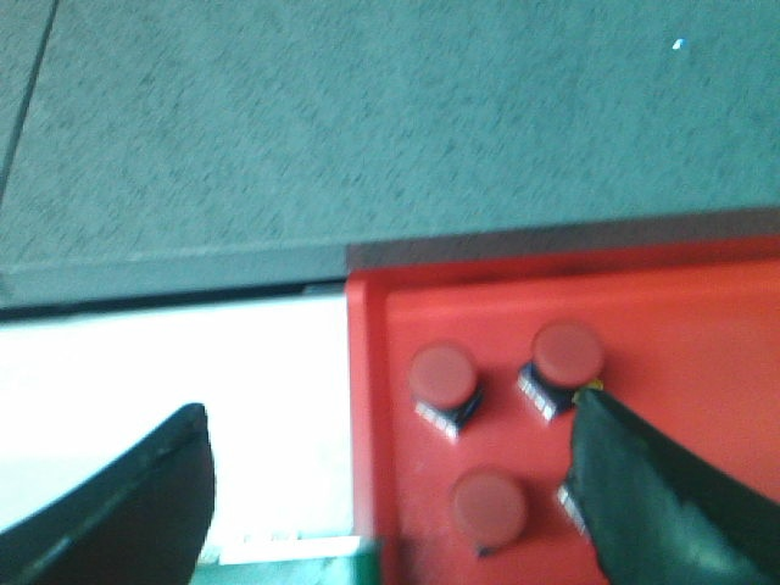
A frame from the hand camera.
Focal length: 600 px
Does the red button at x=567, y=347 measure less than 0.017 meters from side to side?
No.

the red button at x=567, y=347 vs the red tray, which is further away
Between the red button at x=567, y=347 and the red tray, the object deeper in the scene is the red tray.

